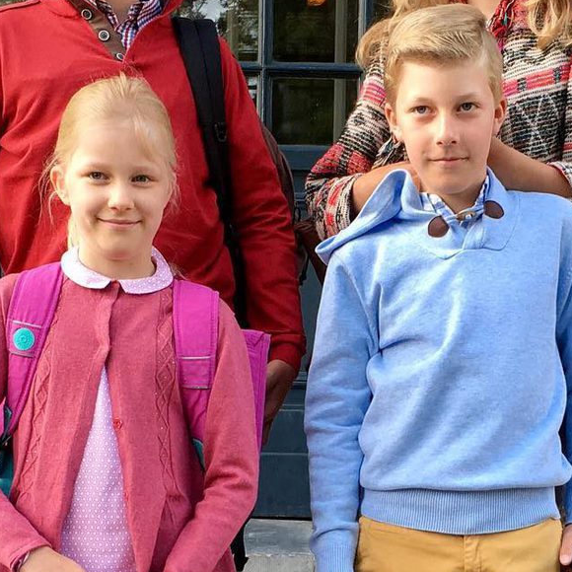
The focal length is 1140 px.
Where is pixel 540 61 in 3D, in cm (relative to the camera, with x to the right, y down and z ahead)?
(44, -39, 197)

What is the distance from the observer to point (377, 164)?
2.10m

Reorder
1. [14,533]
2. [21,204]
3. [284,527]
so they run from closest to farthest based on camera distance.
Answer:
[14,533], [21,204], [284,527]

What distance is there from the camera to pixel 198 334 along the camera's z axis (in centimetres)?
187

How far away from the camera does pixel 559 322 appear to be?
6.24 ft

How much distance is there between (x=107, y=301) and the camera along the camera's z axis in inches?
73.5

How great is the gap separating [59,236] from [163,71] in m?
0.37

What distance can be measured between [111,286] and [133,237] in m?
0.10

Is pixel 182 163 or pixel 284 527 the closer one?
pixel 182 163

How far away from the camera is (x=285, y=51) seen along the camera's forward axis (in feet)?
14.8

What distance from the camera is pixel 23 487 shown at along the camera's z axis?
1822mm

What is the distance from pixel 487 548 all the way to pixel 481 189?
0.58m

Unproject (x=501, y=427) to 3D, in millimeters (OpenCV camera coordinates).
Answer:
(342, 224, 1807)

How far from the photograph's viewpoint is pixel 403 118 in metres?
1.83

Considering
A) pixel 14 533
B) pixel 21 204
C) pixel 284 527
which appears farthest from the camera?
pixel 284 527

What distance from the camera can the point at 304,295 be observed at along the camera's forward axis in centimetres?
447

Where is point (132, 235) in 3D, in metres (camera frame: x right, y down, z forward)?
(-0.25, -0.08, 1.85)

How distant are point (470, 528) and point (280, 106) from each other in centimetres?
293

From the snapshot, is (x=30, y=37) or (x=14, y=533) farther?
(x=30, y=37)

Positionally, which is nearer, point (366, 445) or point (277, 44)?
point (366, 445)

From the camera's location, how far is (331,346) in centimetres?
191

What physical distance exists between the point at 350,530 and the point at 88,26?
1030 mm

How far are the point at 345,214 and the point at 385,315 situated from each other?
22cm
